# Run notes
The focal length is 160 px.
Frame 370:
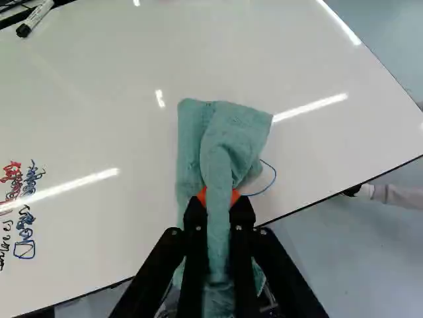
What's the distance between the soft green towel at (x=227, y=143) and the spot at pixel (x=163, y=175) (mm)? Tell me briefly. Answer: Roughly 120 millimetres in a straight line.
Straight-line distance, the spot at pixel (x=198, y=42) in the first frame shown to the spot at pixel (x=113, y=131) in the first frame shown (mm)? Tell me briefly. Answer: About 222 millimetres.
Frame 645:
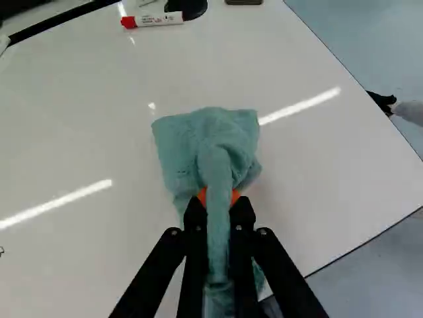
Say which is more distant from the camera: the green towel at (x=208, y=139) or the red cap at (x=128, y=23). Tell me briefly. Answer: It would be the red cap.
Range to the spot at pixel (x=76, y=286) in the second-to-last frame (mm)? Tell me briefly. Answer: It's about 184 millimetres away.
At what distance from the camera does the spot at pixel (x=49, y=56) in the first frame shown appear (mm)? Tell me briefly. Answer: Depth: 295 millimetres.
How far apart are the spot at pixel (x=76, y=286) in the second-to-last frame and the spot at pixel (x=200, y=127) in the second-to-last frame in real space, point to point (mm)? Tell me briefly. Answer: My estimate is 242 millimetres.
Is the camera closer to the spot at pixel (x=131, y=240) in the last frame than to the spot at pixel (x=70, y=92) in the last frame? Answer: Yep.
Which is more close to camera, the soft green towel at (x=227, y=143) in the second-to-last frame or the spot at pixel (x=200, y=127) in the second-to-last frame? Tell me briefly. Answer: Closer: the soft green towel at (x=227, y=143) in the second-to-last frame
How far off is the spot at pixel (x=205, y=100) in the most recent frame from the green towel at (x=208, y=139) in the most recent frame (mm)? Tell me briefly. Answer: ~133 millimetres
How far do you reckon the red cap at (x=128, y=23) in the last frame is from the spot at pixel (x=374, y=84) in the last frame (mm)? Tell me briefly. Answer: It's about 1736 millimetres.
